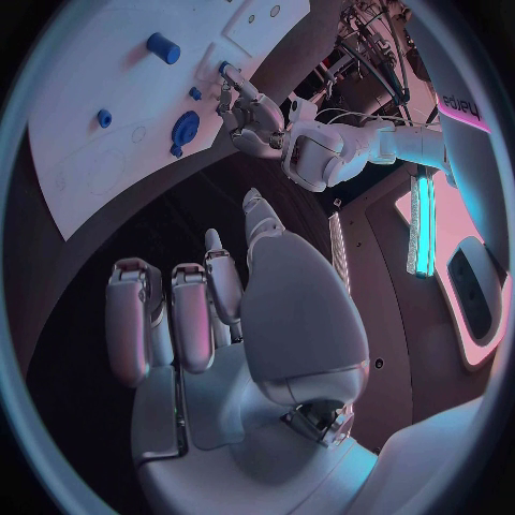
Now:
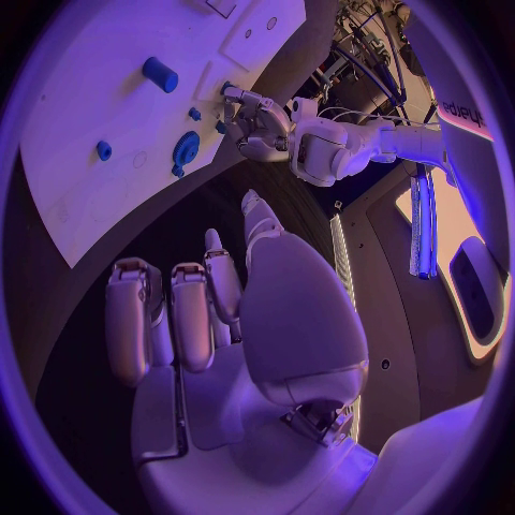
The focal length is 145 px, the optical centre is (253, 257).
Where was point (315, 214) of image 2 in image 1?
[315, 210]
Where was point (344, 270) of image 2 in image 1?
[342, 269]
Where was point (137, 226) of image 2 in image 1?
[134, 206]
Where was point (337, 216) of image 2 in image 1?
[336, 214]
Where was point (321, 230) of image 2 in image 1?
[320, 227]
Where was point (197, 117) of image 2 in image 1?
[198, 97]
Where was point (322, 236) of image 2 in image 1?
[321, 234]
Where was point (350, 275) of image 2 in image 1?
[347, 273]
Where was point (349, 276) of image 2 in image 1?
[345, 274]
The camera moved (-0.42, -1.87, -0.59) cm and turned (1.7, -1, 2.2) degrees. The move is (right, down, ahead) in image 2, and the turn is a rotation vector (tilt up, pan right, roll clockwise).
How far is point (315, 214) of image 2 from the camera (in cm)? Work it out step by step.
In image 1: (315, 210)
Lens distortion: too large to triangulate
Depth by eye ~ 224.0 cm
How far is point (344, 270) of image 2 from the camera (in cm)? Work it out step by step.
In image 1: (342, 269)
Lens distortion: too large to triangulate
Depth by eye ~ 172.7 cm
